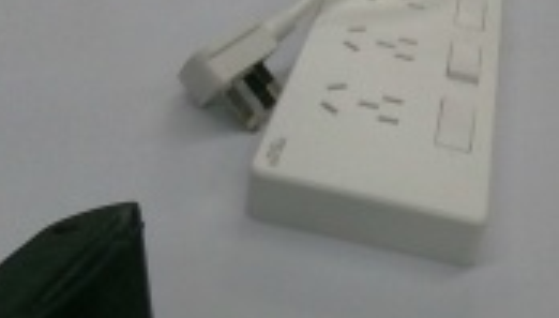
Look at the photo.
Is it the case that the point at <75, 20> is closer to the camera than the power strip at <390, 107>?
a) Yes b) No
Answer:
b)
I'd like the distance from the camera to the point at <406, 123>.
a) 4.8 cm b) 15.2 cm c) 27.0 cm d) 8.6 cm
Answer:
c)
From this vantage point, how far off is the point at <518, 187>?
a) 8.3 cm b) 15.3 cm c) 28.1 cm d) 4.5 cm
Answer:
c)
